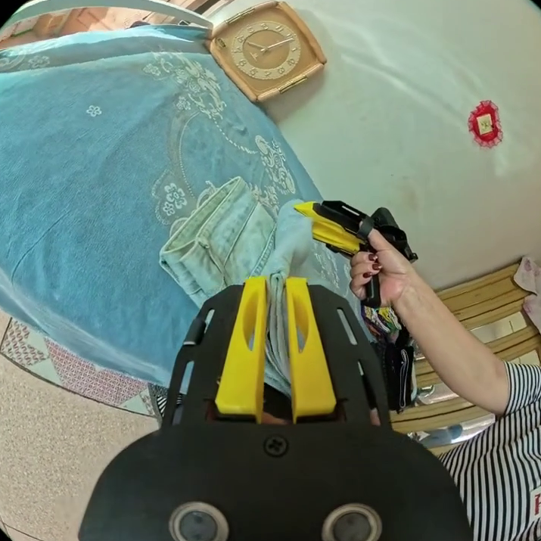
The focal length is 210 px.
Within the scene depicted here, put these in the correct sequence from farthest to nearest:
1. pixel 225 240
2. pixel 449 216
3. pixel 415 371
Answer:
1. pixel 415 371
2. pixel 449 216
3. pixel 225 240

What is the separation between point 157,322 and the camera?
0.225 meters

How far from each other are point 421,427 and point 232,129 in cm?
243.0

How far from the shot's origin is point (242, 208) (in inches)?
15.71

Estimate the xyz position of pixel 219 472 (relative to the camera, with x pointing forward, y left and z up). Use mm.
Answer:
(37, 14, -51)

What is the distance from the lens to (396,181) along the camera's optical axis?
3.618 ft

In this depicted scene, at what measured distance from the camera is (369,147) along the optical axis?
3.225ft

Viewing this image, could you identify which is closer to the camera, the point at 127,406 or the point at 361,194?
the point at 127,406

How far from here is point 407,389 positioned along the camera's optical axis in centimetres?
99.1

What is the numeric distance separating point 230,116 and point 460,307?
240.3 centimetres

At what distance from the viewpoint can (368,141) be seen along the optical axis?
96.2 centimetres

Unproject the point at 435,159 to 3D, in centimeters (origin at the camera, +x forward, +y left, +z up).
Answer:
(92.8, -96.3, 67.7)

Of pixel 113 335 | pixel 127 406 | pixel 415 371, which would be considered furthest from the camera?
pixel 415 371

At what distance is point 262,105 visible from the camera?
0.871 meters

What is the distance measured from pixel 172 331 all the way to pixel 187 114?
46.6 cm

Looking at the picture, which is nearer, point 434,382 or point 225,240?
point 225,240

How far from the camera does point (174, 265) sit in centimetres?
23.9

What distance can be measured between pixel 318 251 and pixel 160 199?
688 mm

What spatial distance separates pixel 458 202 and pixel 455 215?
116mm

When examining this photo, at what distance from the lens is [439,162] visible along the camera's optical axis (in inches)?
36.66

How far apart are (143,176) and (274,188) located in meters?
0.481

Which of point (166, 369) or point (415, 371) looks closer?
point (166, 369)

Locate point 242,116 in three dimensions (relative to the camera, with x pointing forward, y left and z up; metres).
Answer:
(0.649, 0.103, 0.555)
